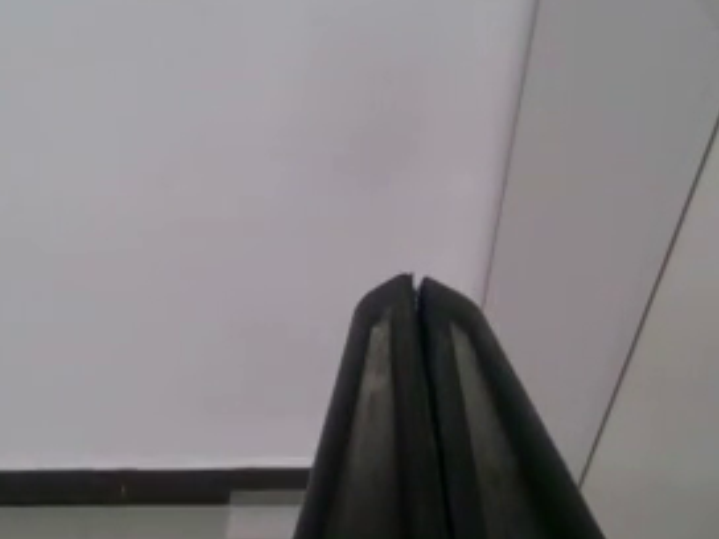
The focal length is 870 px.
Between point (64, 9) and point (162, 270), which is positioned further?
point (162, 270)

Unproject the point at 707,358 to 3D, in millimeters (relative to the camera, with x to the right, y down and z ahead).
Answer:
(160, 41, 397)

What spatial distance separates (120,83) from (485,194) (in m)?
0.269

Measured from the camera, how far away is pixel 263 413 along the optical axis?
80.5 centimetres

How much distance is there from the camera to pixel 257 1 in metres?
0.550

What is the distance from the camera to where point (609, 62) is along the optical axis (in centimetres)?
40.9

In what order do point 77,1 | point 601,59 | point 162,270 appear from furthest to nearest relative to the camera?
point 162,270 → point 77,1 → point 601,59

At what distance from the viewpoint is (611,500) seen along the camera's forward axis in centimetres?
47.7

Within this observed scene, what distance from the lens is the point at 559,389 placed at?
50.2 cm

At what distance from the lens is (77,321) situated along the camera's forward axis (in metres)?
0.715

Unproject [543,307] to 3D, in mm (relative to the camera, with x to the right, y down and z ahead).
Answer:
(113, 24, 533)

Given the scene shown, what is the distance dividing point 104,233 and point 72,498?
35.1 cm

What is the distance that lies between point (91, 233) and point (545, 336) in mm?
350

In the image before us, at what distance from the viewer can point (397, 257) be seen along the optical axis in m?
0.680

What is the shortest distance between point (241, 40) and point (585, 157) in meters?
0.241

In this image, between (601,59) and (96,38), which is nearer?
(601,59)

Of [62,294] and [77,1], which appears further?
[62,294]

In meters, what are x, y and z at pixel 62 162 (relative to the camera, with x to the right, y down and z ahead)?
(-0.211, -0.075, 0.613)

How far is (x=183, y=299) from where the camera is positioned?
0.705 meters

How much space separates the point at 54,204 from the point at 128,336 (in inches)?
5.63

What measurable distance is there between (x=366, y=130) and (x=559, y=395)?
0.230m

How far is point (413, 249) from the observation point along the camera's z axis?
679mm

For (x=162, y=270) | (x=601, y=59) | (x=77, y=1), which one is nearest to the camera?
(x=601, y=59)
